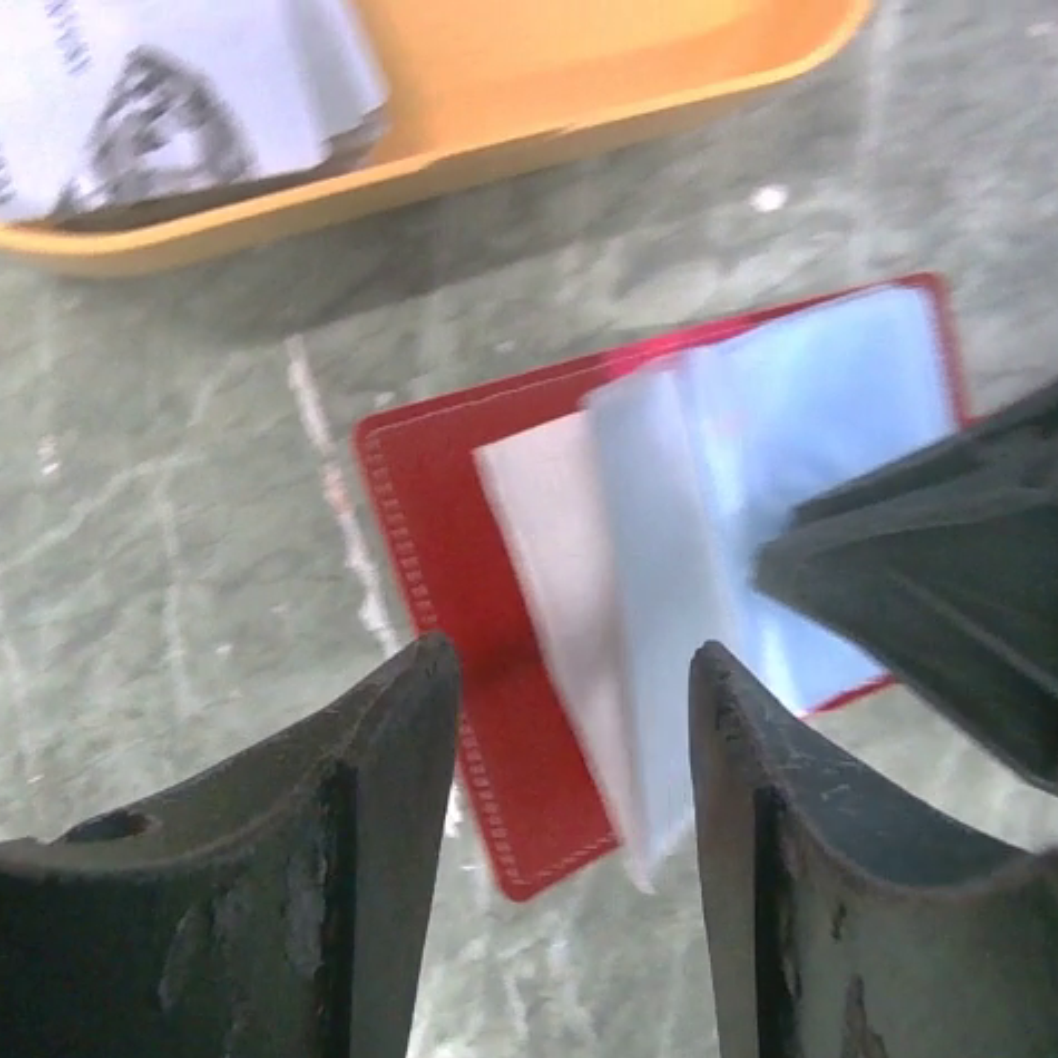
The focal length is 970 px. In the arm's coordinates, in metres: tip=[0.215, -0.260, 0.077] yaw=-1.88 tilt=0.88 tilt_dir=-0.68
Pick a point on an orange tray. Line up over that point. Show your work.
Orange tray: at (540, 83)
Spot straight below the gripper: (457, 594)
Gap right in the picture ≈ 0.016 m
Gap up in the picture ≈ 0.109 m
Picture right, in the arm's axes = (cos(yaw), sin(yaw)) = (cos(-1.88), sin(-1.88)) = (-0.304, -0.953)
Picture up, in the arm's axes = (-sin(yaw), cos(yaw)) = (0.953, -0.304)
Move = gap right × picture right + gap up × picture up = 0.016 × (-0.304, -0.953) + 0.109 × (0.953, -0.304) = (0.099, -0.048) m
Target = tip + move = (0.215, -0.260) + (0.099, -0.048) = (0.314, -0.308) m
Length of the move = √(0.099² + (-0.048)²) = 0.110 m
Lined up before moving (within 0.02 m)? 0.110 ≥ 0.02, so no
